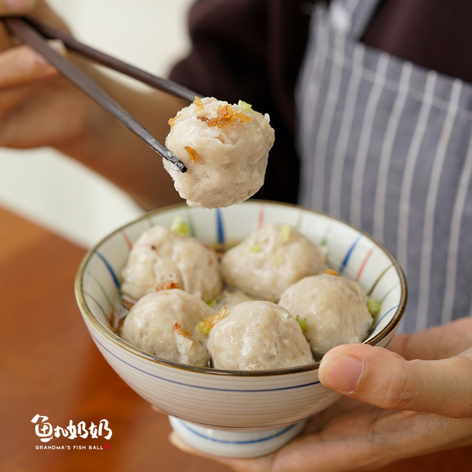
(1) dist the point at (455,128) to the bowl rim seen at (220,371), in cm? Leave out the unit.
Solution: 19.5
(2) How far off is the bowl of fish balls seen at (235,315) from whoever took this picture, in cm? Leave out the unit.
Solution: 26.6
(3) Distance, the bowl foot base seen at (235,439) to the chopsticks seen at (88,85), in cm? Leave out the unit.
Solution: 14.9
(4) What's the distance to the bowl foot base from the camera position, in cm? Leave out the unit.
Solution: 28.8
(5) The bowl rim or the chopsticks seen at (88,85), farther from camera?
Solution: chopsticks
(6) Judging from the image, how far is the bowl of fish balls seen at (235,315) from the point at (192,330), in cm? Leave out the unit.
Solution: 2.1
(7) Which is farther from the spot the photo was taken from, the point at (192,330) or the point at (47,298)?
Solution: point at (47,298)
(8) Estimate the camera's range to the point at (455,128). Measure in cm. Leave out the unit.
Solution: 36.3
